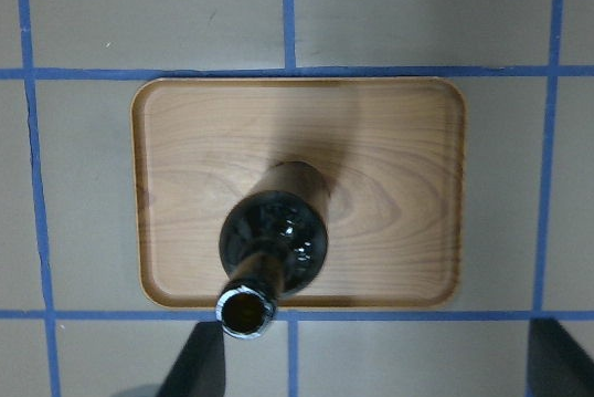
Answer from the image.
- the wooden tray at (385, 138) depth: 48 cm.
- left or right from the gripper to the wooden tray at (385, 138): Right.
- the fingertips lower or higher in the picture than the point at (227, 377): Higher.
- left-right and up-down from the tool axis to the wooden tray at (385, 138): 4 cm to the right, 3 cm up.
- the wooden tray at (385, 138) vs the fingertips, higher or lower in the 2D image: Higher.
